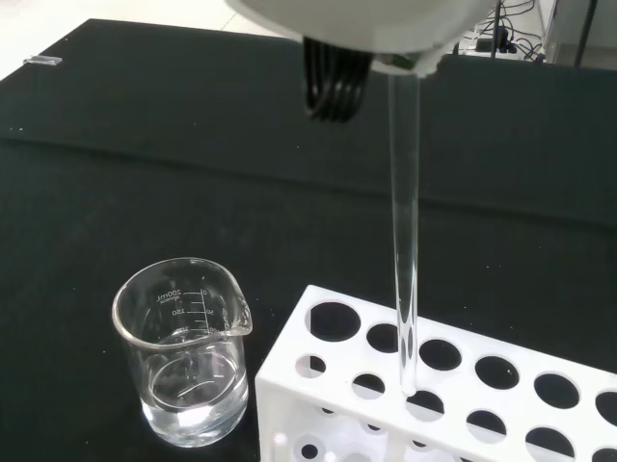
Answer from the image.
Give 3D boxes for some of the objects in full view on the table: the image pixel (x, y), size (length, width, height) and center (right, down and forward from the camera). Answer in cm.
1. glass beaker: [182, 322]; [6.7, 6.6, 10.2]; [-7.1, 7.5, 35.2] cm

